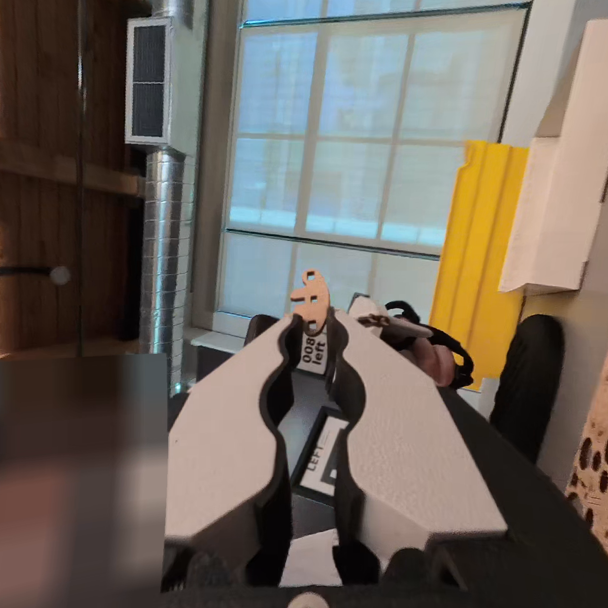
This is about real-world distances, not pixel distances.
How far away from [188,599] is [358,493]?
3.2 centimetres

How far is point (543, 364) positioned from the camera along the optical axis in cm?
26.6

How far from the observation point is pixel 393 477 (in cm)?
7.0

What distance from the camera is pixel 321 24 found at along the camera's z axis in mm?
3138

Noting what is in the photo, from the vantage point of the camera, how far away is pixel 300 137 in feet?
10.641

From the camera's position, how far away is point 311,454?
2.996ft

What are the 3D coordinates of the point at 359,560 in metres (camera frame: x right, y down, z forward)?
(0.053, 0.245, 0.344)

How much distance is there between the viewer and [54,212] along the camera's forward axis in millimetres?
2763

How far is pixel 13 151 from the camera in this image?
227.0cm

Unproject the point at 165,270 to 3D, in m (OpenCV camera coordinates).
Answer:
(-0.953, -0.204, 2.786)

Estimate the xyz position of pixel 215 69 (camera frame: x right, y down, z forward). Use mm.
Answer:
(-701, -1847, 3408)

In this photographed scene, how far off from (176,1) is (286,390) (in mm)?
3229

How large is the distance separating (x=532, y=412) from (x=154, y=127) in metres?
2.812

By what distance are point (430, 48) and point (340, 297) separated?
179.3cm

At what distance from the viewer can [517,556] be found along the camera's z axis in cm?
5.6

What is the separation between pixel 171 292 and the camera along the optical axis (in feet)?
9.227

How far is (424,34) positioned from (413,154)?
0.760 meters

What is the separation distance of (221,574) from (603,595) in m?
0.055
